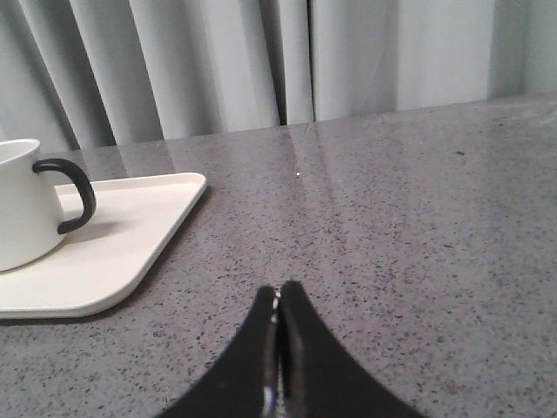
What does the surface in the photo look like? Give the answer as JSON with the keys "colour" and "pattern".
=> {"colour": "grey", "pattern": "speckled"}
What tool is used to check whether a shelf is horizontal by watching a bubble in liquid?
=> A spirit level
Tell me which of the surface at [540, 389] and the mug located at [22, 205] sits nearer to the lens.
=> The surface at [540, 389].
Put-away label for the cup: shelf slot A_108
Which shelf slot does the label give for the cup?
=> Slot A_108
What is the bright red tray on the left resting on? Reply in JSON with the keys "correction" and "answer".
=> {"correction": "The tray is cream or off-white, not bright red.", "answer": "a speckled grey surface"}
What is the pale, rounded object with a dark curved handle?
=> It looks like a mug.
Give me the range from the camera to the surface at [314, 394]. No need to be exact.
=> Approx. 7 cm.
